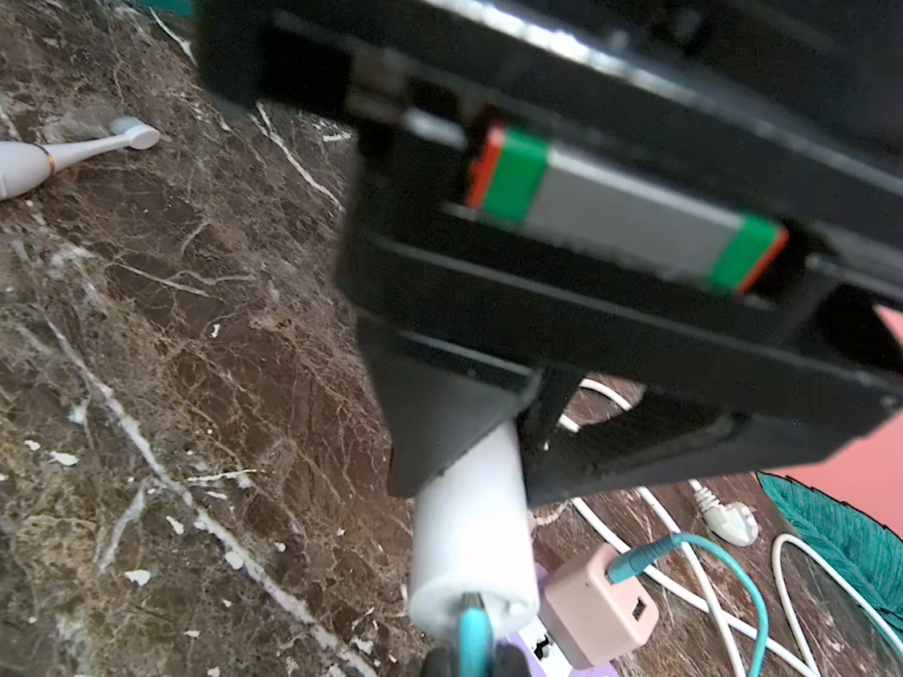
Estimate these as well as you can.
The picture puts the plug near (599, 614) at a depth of 0.246 m.
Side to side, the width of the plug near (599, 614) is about 0.050 m.
